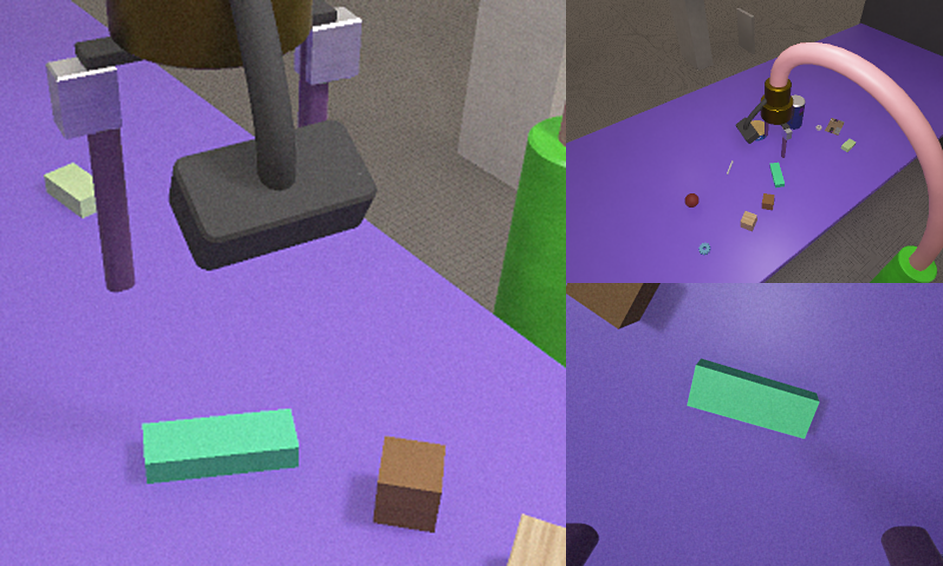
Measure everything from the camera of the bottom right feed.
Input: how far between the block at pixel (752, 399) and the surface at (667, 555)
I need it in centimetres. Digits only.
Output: 19.0
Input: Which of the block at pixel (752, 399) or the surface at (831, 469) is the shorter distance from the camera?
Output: block at pixel (752, 399)
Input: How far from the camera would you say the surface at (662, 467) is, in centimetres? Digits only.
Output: 27.7
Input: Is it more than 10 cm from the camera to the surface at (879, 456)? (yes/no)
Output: Yes
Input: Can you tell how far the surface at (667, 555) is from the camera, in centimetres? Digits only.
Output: 32.1
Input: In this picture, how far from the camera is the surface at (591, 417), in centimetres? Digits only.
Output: 26.0
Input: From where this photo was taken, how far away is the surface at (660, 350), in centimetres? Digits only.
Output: 23.4
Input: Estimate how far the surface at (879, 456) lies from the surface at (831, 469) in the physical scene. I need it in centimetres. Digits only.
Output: 4.0
